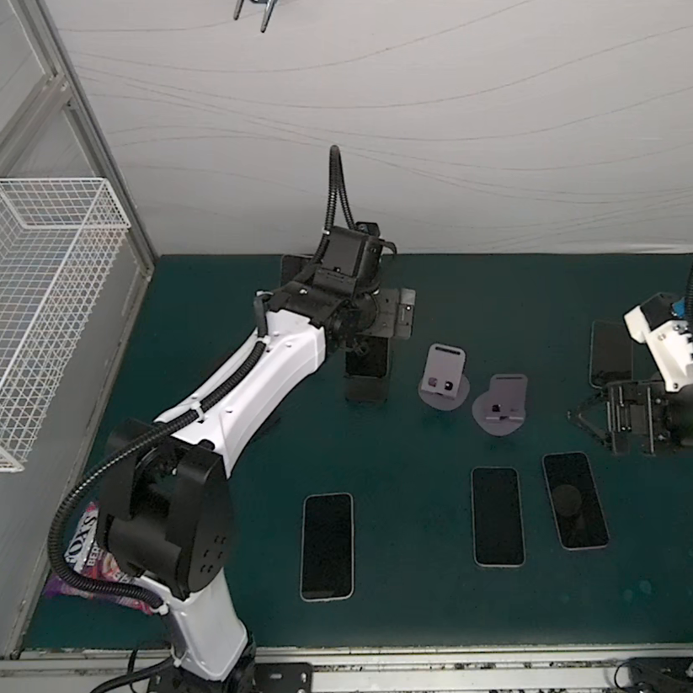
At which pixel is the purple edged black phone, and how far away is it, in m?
(576, 491), 0.950 m
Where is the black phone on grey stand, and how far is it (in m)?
(497, 493), 0.935 m
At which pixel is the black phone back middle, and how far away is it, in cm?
(364, 361), 100.9 cm
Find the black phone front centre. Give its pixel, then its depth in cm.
(327, 575), 84.6 cm
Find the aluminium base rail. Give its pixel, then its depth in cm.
(477, 691), 76.9 cm
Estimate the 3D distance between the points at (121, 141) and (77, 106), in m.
0.10
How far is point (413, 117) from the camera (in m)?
1.05
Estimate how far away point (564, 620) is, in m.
0.82
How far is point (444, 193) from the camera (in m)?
1.16
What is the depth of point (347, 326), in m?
0.66
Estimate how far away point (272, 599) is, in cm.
82.0
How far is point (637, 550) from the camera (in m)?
0.88
